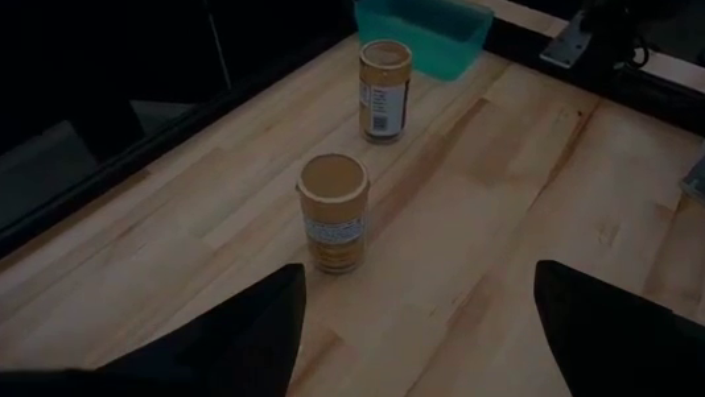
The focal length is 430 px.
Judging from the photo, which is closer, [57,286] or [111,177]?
[57,286]

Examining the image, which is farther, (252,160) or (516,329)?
(252,160)

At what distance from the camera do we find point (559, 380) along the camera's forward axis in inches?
13.74

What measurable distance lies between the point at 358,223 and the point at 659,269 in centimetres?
32.0

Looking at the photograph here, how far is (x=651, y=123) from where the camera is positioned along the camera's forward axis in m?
0.56

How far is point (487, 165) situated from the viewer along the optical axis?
0.52m

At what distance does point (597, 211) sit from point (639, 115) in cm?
21.6

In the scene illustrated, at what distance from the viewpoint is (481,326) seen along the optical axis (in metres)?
0.38

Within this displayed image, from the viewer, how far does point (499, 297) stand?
40.1 cm

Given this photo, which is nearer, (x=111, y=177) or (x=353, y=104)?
(x=111, y=177)

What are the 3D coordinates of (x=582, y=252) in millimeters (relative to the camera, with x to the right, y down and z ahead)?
(243, 57, 432)

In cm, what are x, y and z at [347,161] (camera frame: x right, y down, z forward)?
(-0.3, -3.1, 36.7)

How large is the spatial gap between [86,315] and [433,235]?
0.34 m

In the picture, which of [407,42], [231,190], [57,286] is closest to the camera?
[57,286]

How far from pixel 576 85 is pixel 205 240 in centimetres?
56.0

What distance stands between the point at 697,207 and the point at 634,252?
0.397 ft

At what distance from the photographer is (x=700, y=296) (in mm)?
396

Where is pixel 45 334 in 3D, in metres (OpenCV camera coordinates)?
(-0.270, 0.120, 0.391)

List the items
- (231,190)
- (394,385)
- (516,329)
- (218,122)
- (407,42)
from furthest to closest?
(407,42), (218,122), (231,190), (516,329), (394,385)

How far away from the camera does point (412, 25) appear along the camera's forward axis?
729 millimetres

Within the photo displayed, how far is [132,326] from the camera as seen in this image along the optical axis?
394 mm

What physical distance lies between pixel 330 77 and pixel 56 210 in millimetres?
378

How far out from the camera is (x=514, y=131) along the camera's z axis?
0.56 m
